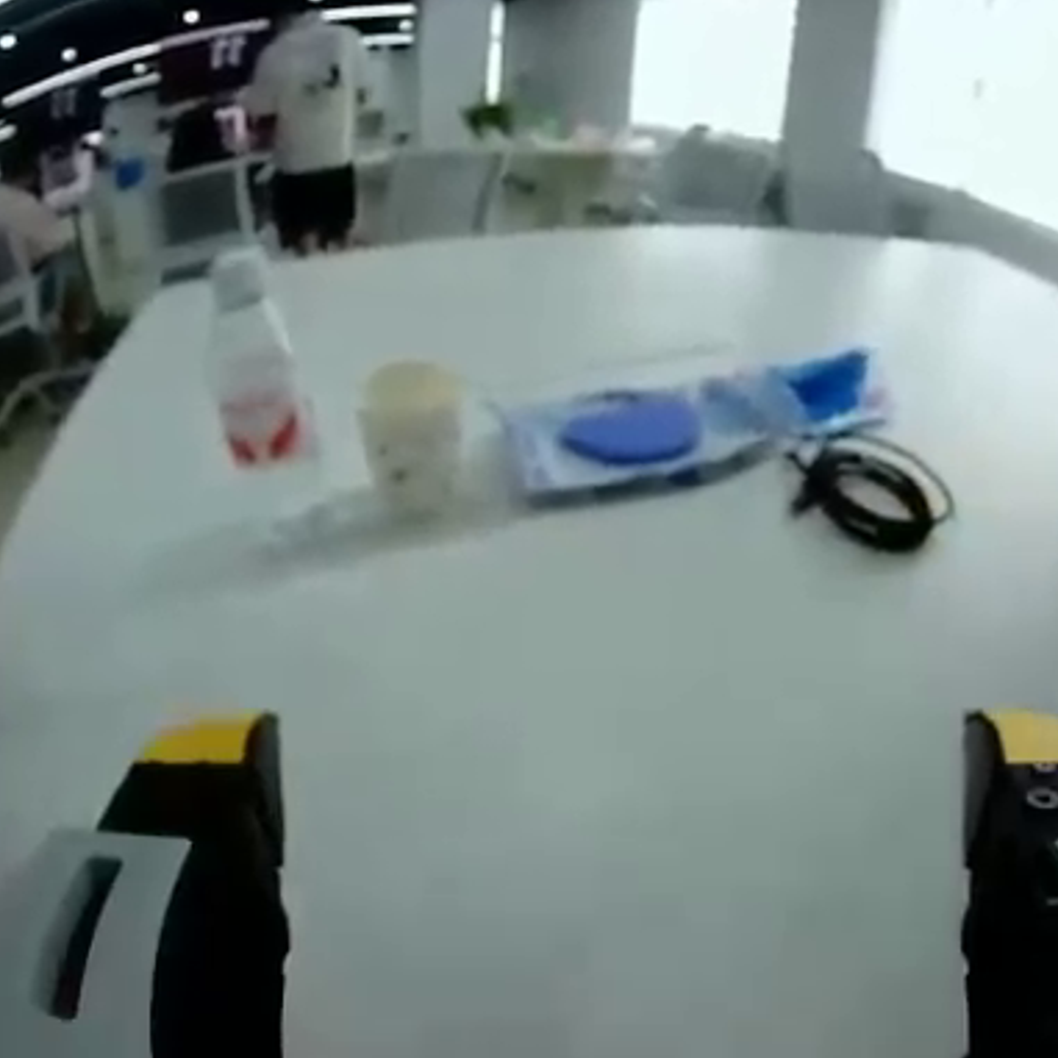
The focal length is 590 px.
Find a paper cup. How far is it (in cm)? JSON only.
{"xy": [412, 431], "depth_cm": 31.6}
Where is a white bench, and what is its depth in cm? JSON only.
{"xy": [623, 737], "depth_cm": 24.3}
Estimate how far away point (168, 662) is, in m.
0.233
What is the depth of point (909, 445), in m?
0.482
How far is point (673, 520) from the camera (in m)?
0.374
